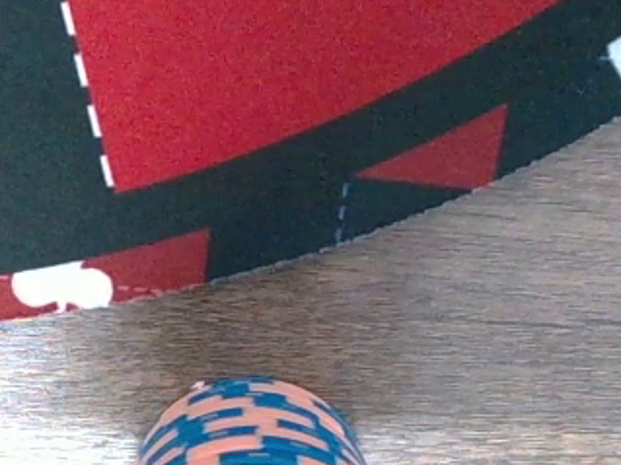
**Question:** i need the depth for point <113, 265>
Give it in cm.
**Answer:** Approximately 11.5 cm.

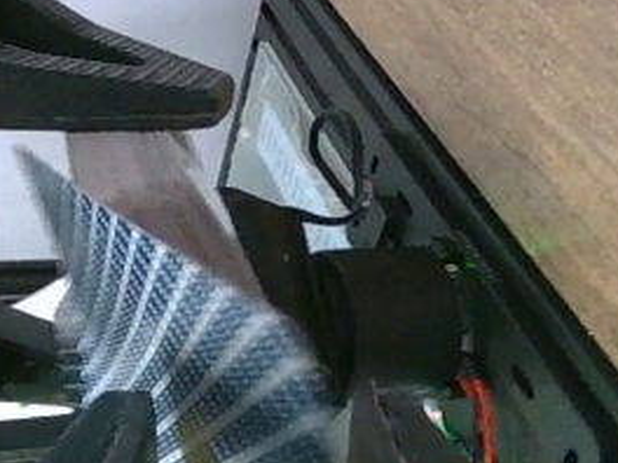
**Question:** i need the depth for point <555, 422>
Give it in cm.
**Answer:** Approximately 35.0 cm.

